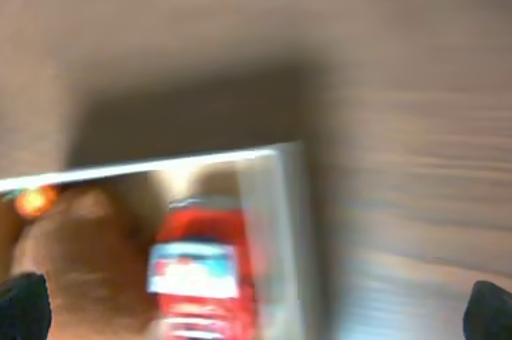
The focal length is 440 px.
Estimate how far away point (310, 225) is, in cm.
29.8
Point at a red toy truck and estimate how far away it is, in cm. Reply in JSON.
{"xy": [199, 277], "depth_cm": 23.9}
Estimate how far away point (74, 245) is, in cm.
26.9
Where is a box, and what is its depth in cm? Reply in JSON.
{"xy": [259, 173], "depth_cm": 29.6}
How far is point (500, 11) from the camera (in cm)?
26.2
